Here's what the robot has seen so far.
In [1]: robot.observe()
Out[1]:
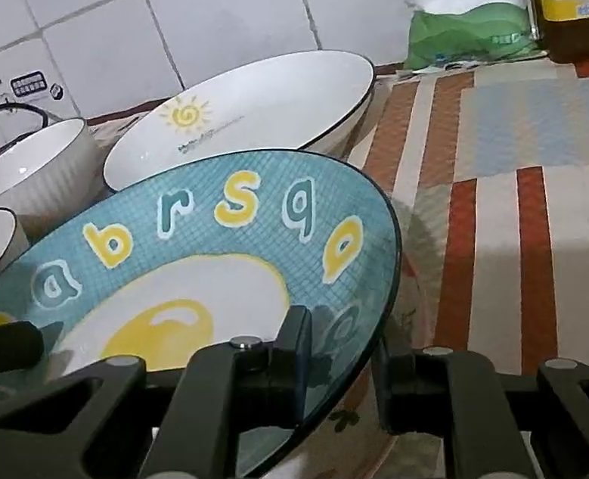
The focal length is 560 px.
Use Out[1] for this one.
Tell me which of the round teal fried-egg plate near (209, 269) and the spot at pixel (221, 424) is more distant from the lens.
The round teal fried-egg plate near (209, 269).
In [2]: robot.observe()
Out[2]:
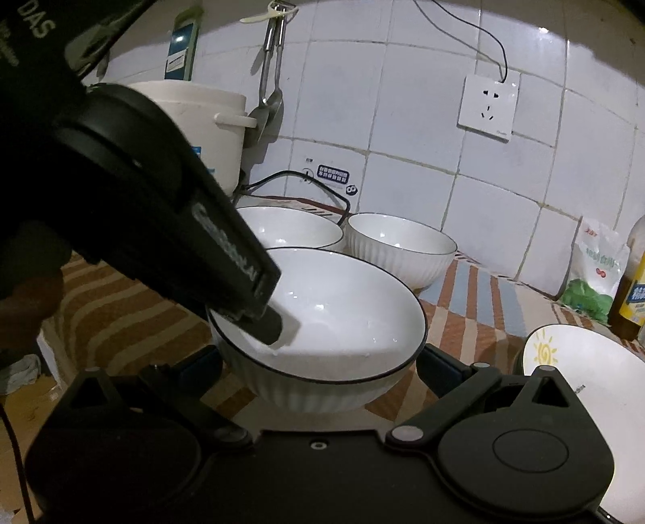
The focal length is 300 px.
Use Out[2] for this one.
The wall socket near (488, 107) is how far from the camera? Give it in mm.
Roughly 345mm.
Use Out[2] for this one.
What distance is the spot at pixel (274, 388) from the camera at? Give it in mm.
Roughly 99mm.
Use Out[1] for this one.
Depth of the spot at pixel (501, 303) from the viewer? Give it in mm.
Roughly 208mm.
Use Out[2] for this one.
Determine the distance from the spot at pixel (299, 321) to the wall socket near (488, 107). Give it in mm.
Roughly 426mm.
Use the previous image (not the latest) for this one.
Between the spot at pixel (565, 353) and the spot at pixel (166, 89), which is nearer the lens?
The spot at pixel (565, 353).
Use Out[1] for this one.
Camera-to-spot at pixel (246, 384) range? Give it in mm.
Roughly 98mm.
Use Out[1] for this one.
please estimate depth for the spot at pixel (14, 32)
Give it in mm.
Roughly 558mm.
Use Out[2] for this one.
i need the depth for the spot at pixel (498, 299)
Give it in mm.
Roughly 326mm.
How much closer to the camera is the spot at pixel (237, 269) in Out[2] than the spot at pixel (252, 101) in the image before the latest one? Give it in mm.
367mm.
